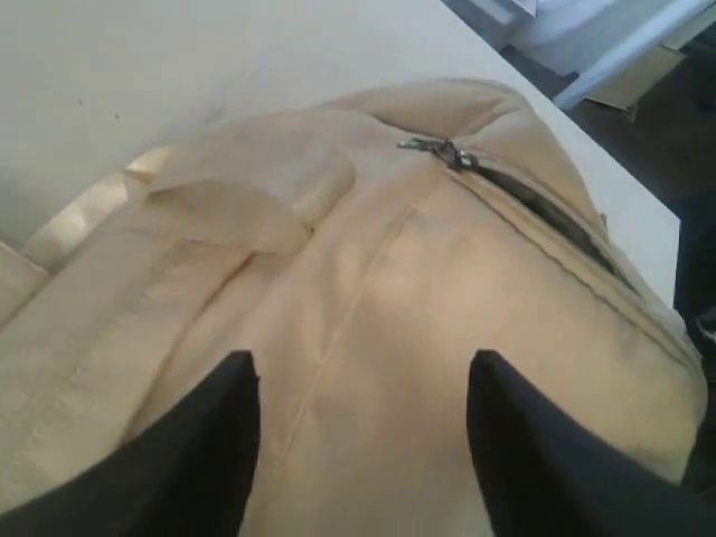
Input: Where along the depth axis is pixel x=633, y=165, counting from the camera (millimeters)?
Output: I'd estimate 2224 mm.
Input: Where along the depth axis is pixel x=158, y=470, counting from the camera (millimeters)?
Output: I'd estimate 74 mm.
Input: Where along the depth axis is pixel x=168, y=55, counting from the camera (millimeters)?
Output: I'd estimate 409 mm.
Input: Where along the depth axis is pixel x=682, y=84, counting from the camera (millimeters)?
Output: I'd estimate 2787 mm.
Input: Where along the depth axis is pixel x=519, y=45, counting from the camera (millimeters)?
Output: I'd estimate 2015 mm.
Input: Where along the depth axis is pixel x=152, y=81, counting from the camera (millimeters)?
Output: I'd estimate 392 mm.
